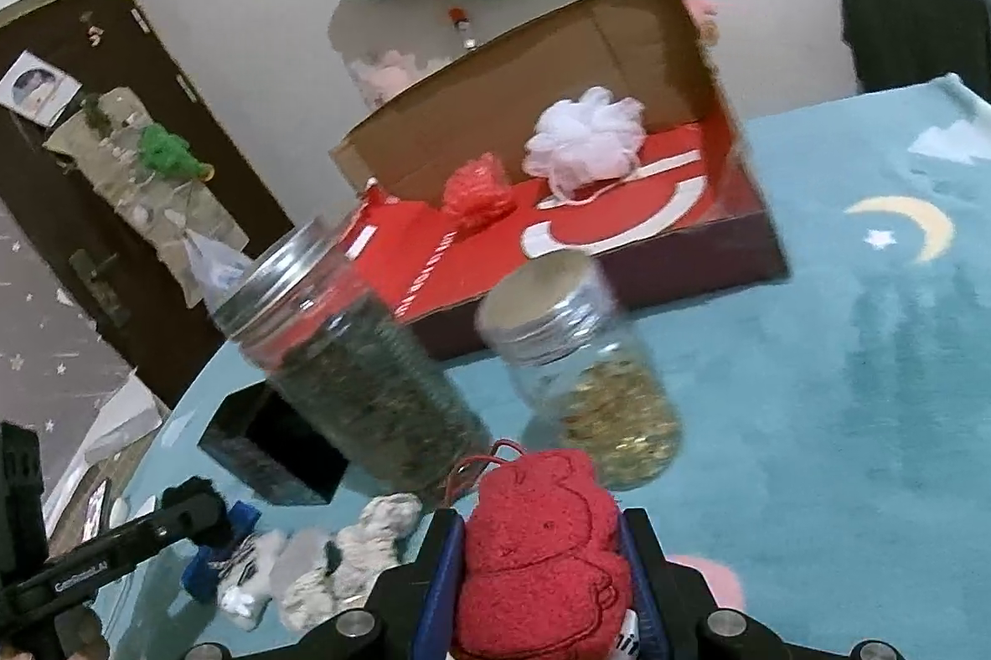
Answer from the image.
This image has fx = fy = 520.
If a lamp at the camera lit two equally pale objects, which would get less light, the grey-lidded jar at 300,317 or the red plush toy at 547,593?
the grey-lidded jar
Taking error as where the robot ended minus where it should be, in image x increasing rightward: if it should be at the grey-lidded jar at 300,317 but ended at the smaller jar at 575,355, is the error positive or negative?
positive
If the red plush toy at 547,593 and the grey-lidded jar at 300,317 swapped places, would the red plush toy at 547,593 look smaller to the camera afterward?
yes
Using only one horizontal arrow key, which one, left or right, walks a crosshair from the red plush toy at 547,593 onto the grey-lidded jar at 300,317?
left
